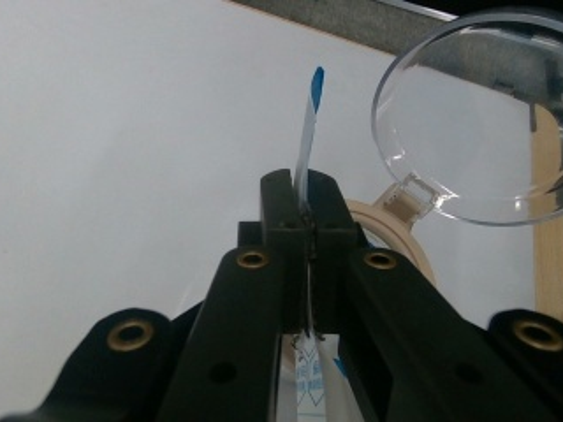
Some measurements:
deeper of the scoop at pixel <504, 113> and the spot at pixel <210, 157> = scoop at pixel <504, 113>
the spot at pixel <477, 268> distance to camera (cm) = 28
3D distance between the spot at pixel <23, 50> and the scoop at pixel <504, 113> (cm) = 41
measured depth of the spot at pixel <222, 152> (cm) = 28
